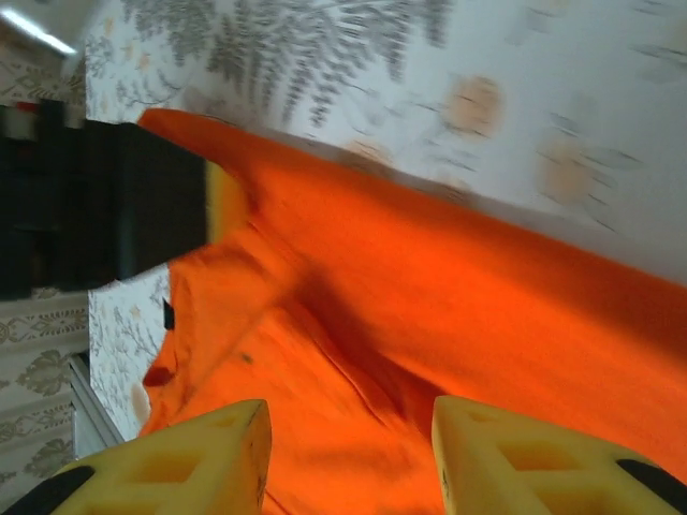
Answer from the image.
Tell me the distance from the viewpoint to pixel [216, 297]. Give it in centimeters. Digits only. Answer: 25
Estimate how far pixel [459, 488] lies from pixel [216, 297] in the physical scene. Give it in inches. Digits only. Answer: 8
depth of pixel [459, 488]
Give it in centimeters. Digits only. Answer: 7
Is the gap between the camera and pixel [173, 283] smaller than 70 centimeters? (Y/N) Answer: Y
